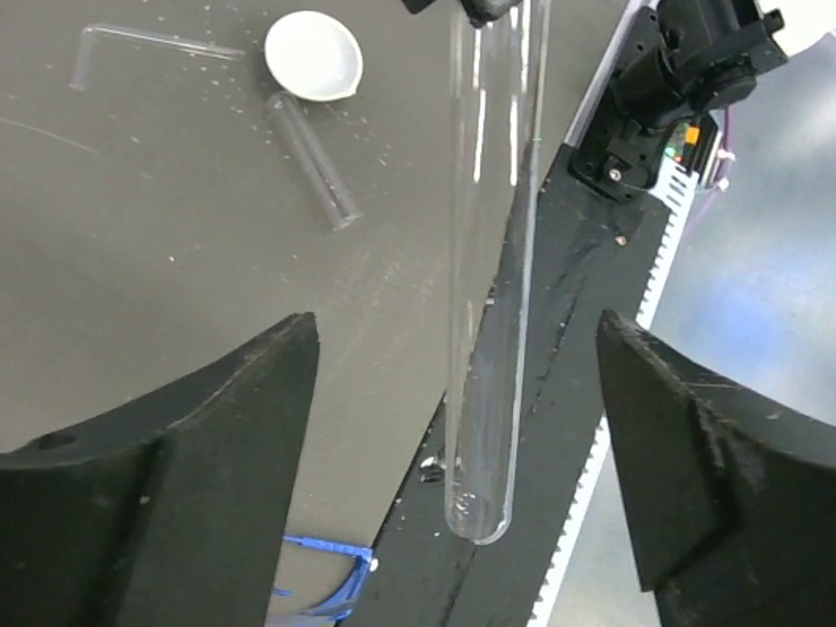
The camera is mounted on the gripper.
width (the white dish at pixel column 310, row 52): 6 centimeters
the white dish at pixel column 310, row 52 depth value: 42 centimeters
